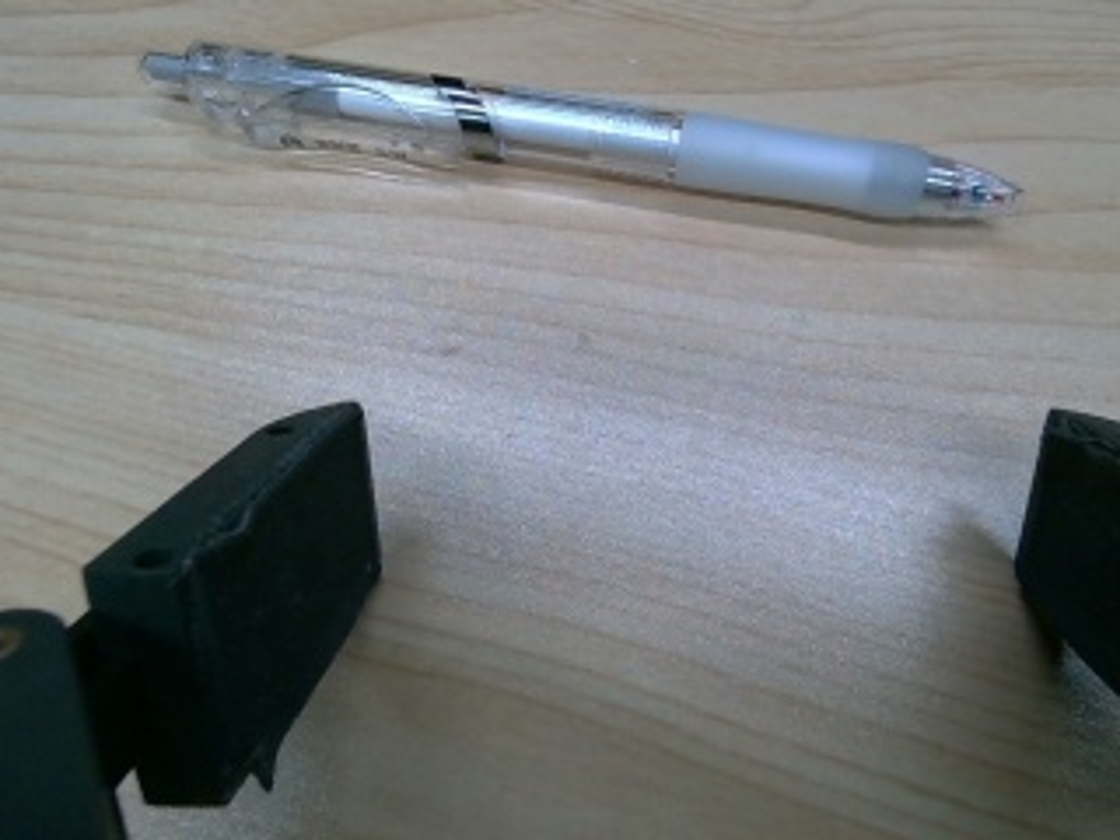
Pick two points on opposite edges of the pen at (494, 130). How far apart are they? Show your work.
True size ≈ 14.8 cm
Endpoints: (152, 83), (1012, 203)
Apparent size = √((1012 − 152)² + (203 − 83)²) = 868 px
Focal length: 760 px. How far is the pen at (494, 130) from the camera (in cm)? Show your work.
Distance from the camera = focal length × true size ÷ apparent size = 760 × 14.8 ÷ 868 = 13.0 cm
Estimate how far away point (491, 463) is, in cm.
10.6
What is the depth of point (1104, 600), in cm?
7.5
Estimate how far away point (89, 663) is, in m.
0.060
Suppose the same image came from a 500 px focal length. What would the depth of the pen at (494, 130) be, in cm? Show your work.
Distance from the camera = focal length × true size ÷ apparent size = 500 × 14.8 ÷ 868 = 8.5 cm
